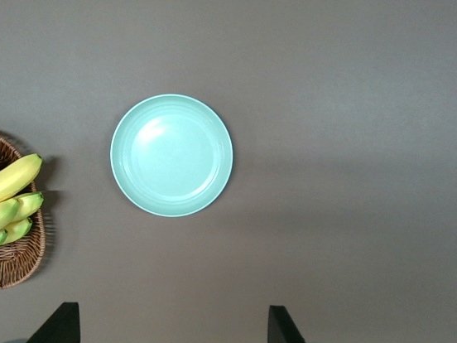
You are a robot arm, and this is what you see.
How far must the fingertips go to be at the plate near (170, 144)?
approximately 40.5 cm

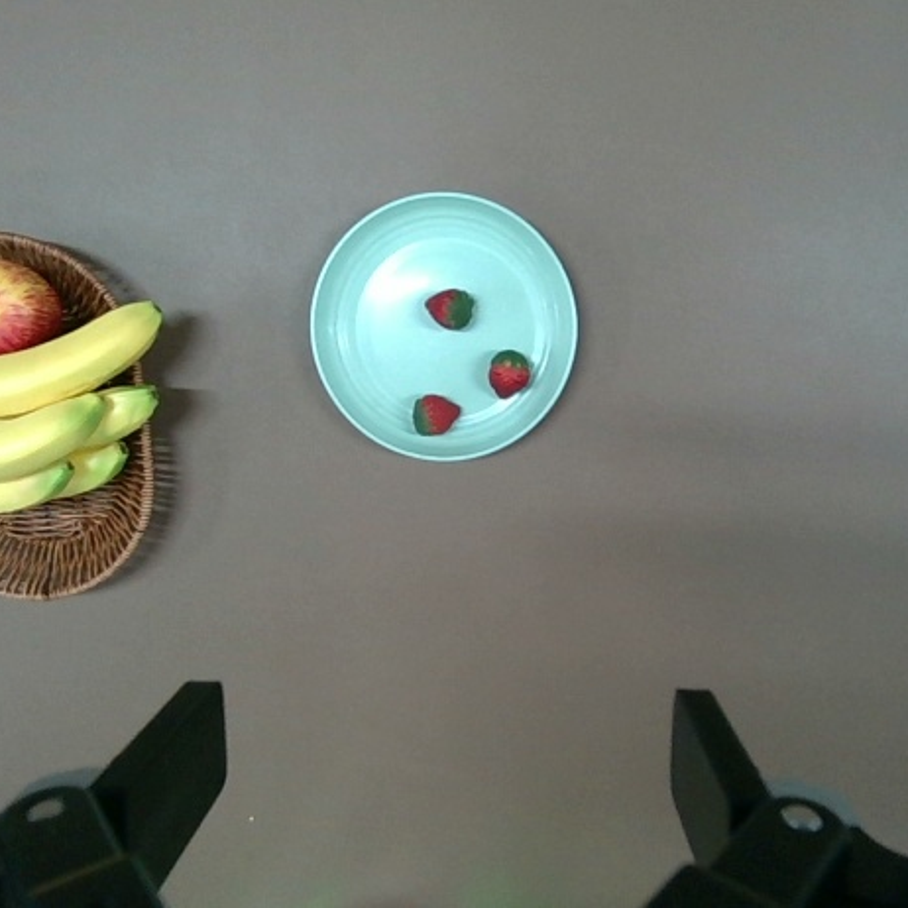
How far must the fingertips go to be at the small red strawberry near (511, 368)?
approximately 42.6 cm

